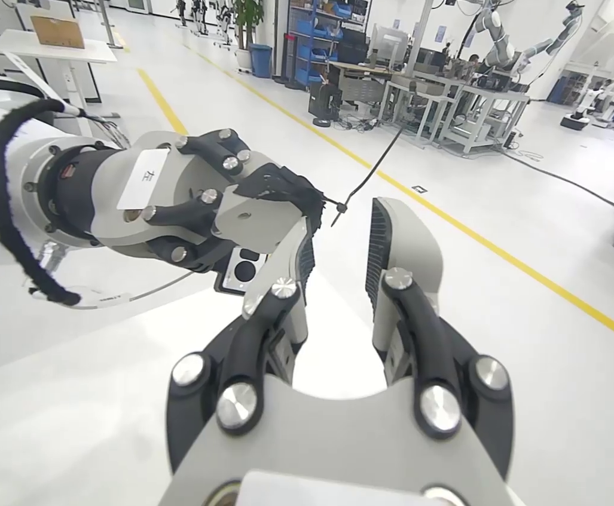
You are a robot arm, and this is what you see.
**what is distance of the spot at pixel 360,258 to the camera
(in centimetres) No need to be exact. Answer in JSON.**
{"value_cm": 164}

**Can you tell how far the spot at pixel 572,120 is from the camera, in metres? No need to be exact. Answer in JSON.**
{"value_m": 4.37}

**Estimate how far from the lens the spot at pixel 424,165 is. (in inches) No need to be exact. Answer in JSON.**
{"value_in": 110}

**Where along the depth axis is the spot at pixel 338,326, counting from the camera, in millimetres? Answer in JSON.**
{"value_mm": 511}

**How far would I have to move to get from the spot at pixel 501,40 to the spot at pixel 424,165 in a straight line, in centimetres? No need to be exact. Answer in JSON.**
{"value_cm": 152}

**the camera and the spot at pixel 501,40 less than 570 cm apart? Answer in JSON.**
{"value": true}

